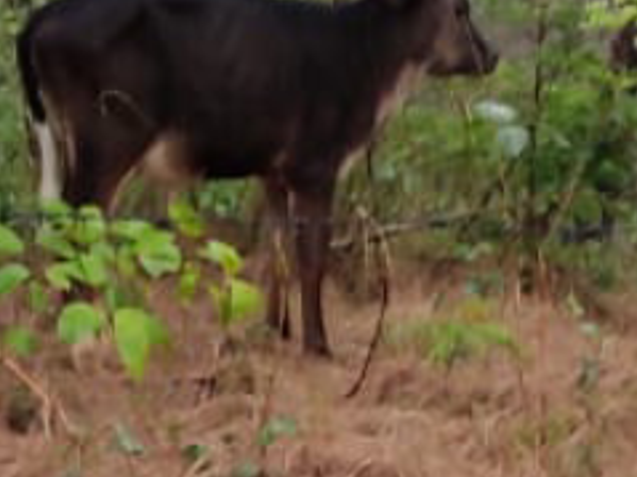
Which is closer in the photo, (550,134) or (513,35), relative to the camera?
(550,134)

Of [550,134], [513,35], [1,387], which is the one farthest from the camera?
[513,35]

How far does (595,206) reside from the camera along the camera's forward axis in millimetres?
8536

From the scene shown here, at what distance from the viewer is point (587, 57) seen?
337 inches

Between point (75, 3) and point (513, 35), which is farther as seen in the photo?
point (513, 35)

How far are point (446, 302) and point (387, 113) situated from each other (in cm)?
80

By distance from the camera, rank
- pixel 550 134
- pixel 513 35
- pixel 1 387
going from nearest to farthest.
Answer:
pixel 1 387, pixel 550 134, pixel 513 35

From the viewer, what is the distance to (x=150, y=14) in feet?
21.6

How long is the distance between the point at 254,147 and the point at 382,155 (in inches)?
78.1

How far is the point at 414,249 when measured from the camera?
28.3ft

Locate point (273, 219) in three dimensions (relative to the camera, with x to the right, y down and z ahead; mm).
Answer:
(-174, -72, 7369)

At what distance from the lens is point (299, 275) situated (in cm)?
697

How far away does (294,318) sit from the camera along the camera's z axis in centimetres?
733

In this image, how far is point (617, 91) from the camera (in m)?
8.48

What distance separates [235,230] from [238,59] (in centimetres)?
174

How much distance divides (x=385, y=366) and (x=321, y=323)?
33 cm

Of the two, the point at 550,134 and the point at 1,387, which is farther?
the point at 550,134

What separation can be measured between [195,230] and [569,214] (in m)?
4.26

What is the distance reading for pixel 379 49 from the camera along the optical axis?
717 centimetres

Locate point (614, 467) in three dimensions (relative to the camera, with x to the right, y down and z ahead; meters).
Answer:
(0.82, 0.64, 5.47)

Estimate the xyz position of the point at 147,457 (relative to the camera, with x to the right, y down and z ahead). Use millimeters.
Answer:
(-479, 612, 5408)

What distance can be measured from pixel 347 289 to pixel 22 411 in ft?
7.92

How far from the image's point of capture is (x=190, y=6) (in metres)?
6.67
